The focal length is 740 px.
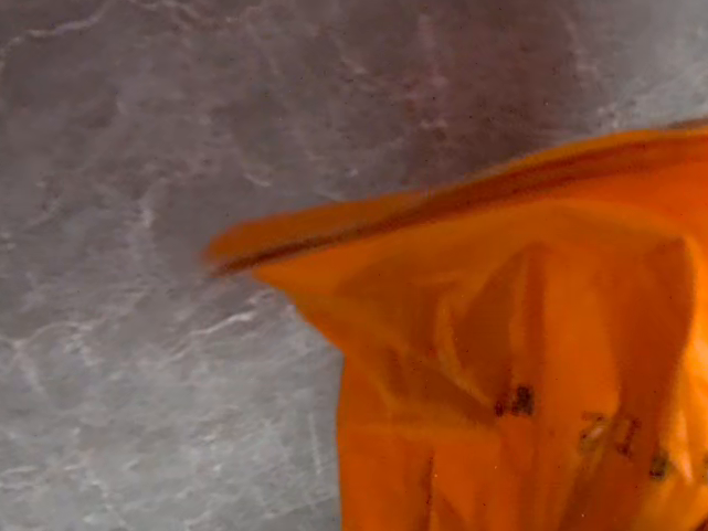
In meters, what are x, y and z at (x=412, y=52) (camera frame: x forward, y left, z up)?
(0.107, -0.009, 0.028)

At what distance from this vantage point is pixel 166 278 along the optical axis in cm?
12.9

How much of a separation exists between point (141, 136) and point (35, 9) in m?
0.019

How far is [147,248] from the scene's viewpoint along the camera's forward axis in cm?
12.8

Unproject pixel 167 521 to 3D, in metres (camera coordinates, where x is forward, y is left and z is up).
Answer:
(0.148, 0.029, -0.041)

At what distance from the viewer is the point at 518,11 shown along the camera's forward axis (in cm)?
10.1

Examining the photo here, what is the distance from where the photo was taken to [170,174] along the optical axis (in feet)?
0.402

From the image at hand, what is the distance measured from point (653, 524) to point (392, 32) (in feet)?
0.229

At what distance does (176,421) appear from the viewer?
0.457 ft

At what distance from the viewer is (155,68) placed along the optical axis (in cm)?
11.7

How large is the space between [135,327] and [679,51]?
9.2 centimetres

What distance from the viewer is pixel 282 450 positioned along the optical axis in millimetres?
138

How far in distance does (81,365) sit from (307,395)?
0.034 metres

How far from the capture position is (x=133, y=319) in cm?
13.3

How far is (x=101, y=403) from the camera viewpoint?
0.141 metres

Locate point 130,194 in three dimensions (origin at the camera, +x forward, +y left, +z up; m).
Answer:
(0.125, 0.030, 0.010)
